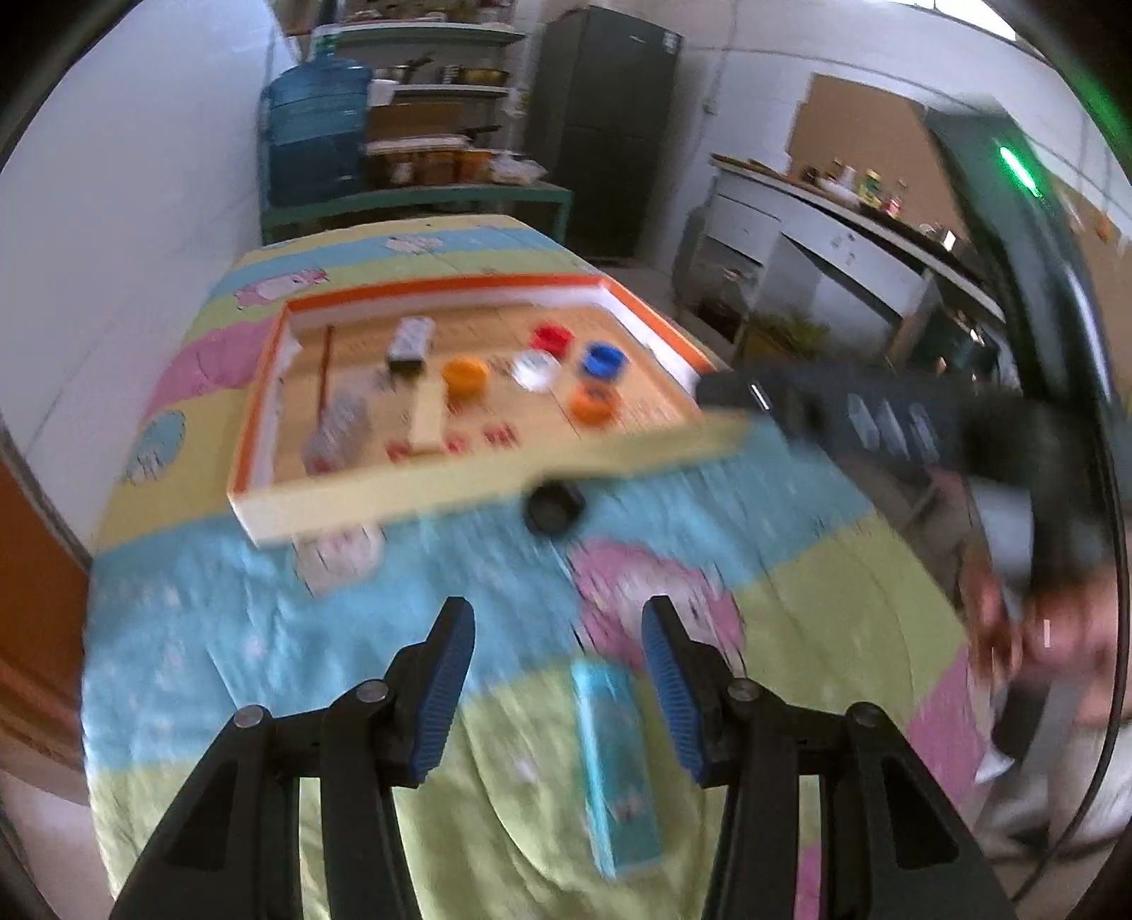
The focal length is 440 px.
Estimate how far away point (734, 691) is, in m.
0.076
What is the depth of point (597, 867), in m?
0.106
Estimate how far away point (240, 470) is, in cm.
16.1
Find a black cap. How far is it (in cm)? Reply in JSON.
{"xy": [554, 507], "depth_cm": 20.0}
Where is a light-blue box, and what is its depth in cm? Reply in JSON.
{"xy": [618, 765], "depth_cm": 12.7}
